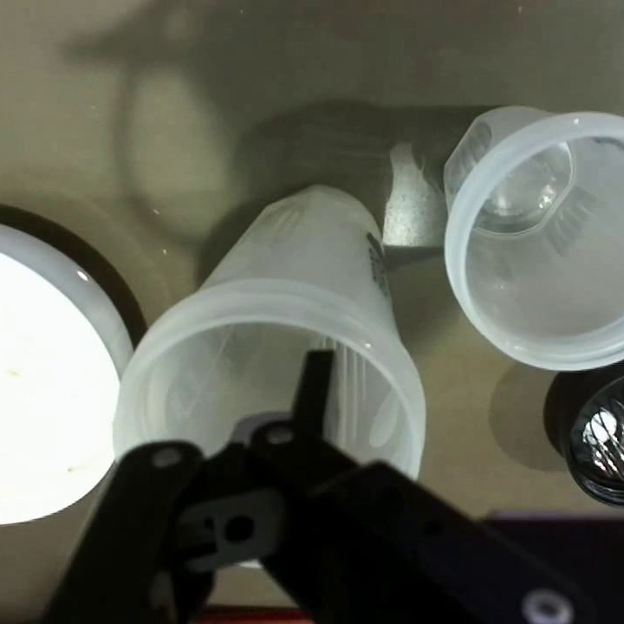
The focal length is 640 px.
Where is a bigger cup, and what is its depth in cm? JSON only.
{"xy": [581, 232], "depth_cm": 30.6}
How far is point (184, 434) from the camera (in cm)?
20.5
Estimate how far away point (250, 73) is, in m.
0.313
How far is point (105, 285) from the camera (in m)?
0.356
